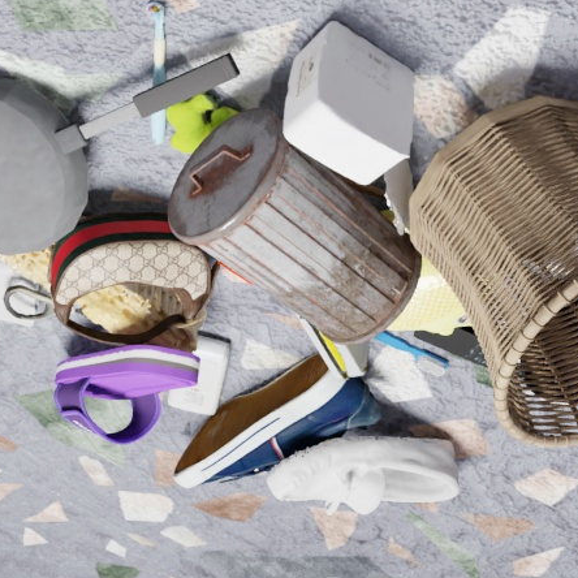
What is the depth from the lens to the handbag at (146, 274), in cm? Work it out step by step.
Opposite edges: (48, 277), (214, 277)
Real span across the view: about 16.4 cm
Span in the image = 214 - 48 = 166 px
Focal length: about 1190 px
Distance from the camera = focal length * real span / span in the image = 1190 * 16.4 / 166 = 117.6 cm
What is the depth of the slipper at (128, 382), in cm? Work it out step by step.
Opposite edges: (55, 379), (197, 379)
Real span across the view: about 15.4 cm
Span in the image = 197 - 55 = 142 px
Distance from the camera = focal length * real span / span in the image = 1190 * 15.4 / 142 = 129.1 cm
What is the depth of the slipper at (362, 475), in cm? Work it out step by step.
Opposite edges: (267, 476), (458, 476)
Real span across the view: about 21.3 cm
Span in the image = 458 - 267 = 191 px
Distance from the camera = focal length * real span / span in the image = 1190 * 21.3 / 191 = 132.7 cm
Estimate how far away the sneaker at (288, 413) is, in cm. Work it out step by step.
Opposite edges: (174, 473), (370, 390)
Real span across the view: about 24.4 cm
Span in the image = sqrt((370 - 174)^2 + (473 - 390)^2) = 213 px
Distance from the camera = focal length * real span / span in the image = 1190 * 24.4 / 213 = 136.3 cm
